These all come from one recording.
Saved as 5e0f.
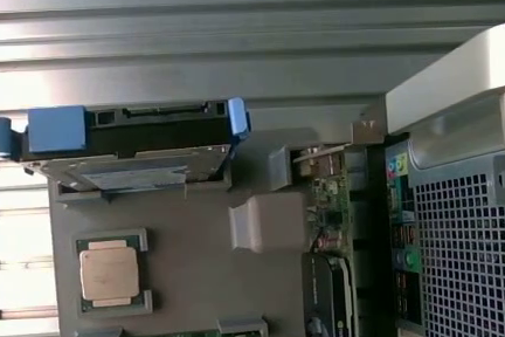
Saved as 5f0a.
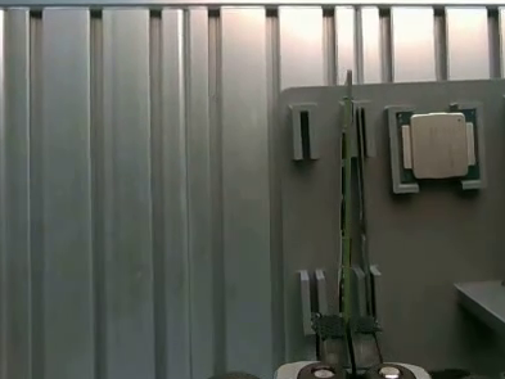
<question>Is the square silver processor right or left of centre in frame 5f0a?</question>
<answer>Right.</answer>
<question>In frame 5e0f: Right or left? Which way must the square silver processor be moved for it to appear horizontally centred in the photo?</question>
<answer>Right.</answer>
